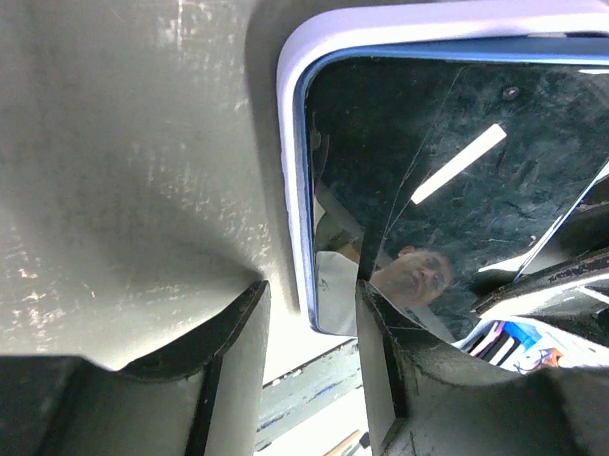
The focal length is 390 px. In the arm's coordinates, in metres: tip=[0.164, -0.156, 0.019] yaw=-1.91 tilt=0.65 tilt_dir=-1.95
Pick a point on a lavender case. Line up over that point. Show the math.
Lavender case: at (294, 60)
Spot straight below the gripper: (306, 285)
Offset right in the image ≈ -0.002 m
Offset up in the image ≈ 0.089 m
Image right, in the arm's axes = (cos(yaw), sin(yaw)) = (cos(-1.91), sin(-1.91)) = (-0.333, -0.943)
Image up, in the arm's axes = (-sin(yaw), cos(yaw)) = (0.943, -0.333)
Move = offset right × image right + offset up × image up = -0.002 × (-0.333, -0.943) + 0.089 × (0.943, -0.333) = (0.085, -0.028) m
New position = tip + move = (0.164, -0.156) + (0.085, -0.028) = (0.249, -0.184) m
Distance to move = √(0.085² + (-0.028)²) = 0.089 m
Already lined up (within 0.02 m)? 0.089 ≥ 0.02, so no
